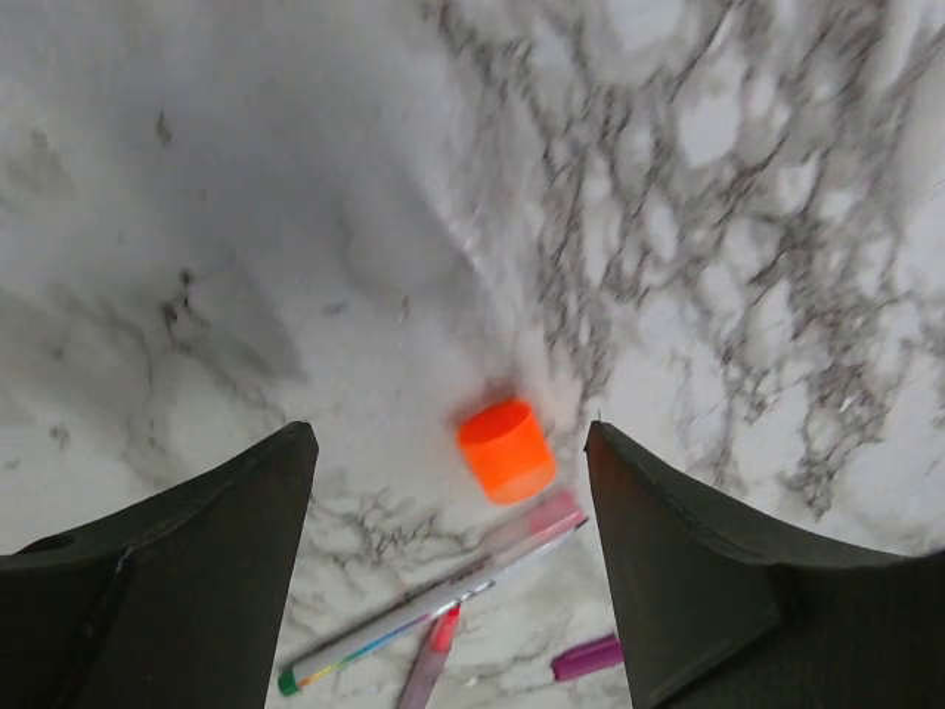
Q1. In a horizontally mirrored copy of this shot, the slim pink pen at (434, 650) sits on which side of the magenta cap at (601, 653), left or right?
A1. right

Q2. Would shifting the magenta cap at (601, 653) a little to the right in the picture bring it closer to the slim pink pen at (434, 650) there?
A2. no

